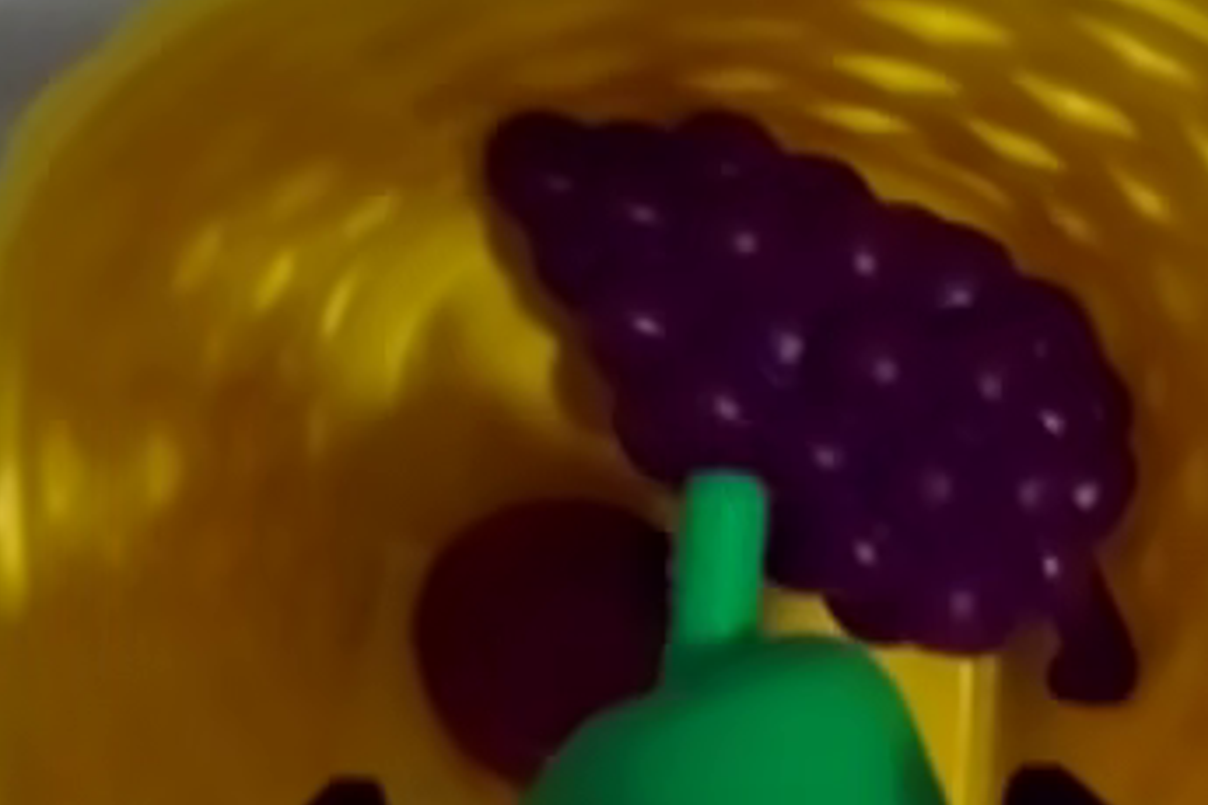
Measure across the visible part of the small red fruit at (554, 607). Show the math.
Physical size ≈ 4.8 cm
Edge pixels: (432, 705), (653, 528)
Apparent size = √((653 - 432)² + (705 - 528)²) = 283 px
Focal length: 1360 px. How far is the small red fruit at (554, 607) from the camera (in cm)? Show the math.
Depth = focal length · physical size / apparent size = 1360 · 4.8 / 283 = 23.1 cm
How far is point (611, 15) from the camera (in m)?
0.176
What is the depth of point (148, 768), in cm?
18.1
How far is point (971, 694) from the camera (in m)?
0.228
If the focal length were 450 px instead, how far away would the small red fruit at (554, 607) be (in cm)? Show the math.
Depth = focal length · physical size / apparent size = 450 · 4.8 / 283 = 7.6 cm
